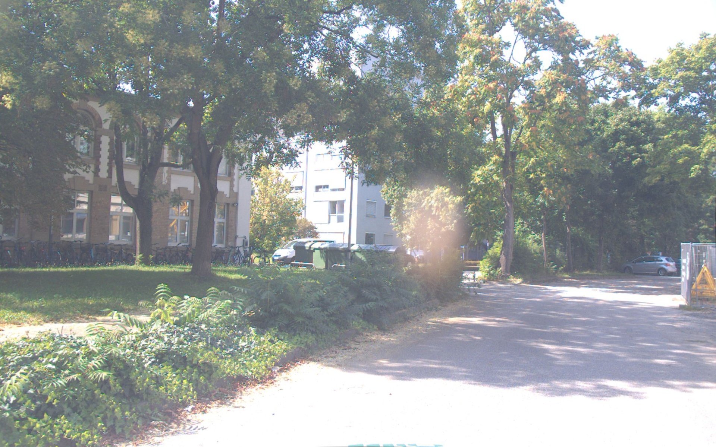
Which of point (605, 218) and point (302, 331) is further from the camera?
point (605, 218)

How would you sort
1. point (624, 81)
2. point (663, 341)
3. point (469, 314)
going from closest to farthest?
1. point (663, 341)
2. point (469, 314)
3. point (624, 81)

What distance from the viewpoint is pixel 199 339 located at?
5.90 meters

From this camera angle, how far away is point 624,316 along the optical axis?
1553 centimetres

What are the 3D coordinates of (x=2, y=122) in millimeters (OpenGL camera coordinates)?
(-6376, 1636, -10622)

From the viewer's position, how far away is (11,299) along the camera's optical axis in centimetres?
1089

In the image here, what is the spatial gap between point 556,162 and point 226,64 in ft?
82.3

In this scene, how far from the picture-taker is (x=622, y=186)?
36.5 m

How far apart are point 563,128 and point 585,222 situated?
1626cm

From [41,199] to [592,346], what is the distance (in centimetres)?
1327

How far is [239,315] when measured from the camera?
7777mm

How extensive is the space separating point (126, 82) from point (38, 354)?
499 cm

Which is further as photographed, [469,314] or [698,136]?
[698,136]

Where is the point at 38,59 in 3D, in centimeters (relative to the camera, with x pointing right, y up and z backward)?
(-439, 207, -813)

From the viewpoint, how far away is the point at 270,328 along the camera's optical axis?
7665mm

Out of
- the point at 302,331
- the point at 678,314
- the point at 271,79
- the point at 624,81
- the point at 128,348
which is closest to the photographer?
the point at 128,348

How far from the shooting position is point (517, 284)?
26.5 meters

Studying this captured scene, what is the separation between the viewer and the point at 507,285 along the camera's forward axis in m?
25.7

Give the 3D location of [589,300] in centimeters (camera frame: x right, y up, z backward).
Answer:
(753, -257, -2013)

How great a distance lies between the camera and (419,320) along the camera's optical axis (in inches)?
471

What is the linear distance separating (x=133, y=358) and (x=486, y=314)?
10.4 m

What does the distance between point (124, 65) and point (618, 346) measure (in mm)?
8907

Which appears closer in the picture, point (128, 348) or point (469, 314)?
point (128, 348)
